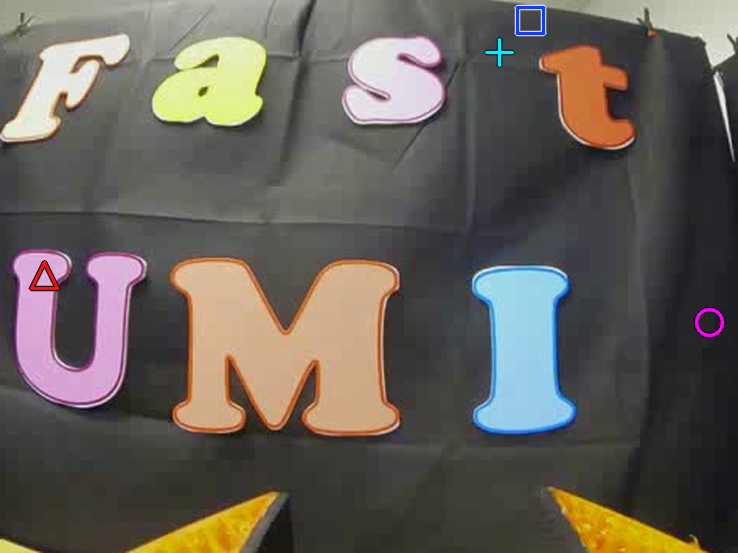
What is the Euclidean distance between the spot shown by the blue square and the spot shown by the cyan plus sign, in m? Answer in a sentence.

The real-world distance between the spot shown by the blue square and the spot shown by the cyan plus sign is approximately 0.194 meters.

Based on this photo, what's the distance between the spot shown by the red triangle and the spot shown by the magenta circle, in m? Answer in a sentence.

From the spot shown by the red triangle to the spot shown by the magenta circle it is 1.313 meters.

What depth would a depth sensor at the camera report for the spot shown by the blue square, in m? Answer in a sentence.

From the viewpoint of this photo, the spot shown by the blue square is 1.140 meters away.

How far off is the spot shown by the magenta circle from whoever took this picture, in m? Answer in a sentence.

The distance from the camera to the spot shown by the magenta circle is 0.879 meters.

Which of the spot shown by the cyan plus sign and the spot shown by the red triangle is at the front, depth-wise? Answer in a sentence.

Looking at the spot shown by the cyan plus sign and the spot shown by the red triangle, the camera sits closer to the spot shown by the red triangle.

